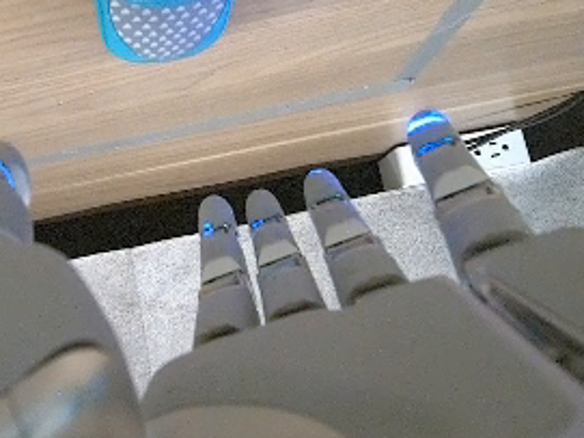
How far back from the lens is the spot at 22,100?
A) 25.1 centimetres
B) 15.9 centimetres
A) 25.1 centimetres
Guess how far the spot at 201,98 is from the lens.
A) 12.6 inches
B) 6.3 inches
A) 12.6 inches
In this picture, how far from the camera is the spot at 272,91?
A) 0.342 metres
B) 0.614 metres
A) 0.342 metres
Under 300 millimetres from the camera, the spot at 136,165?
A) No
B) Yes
A) No
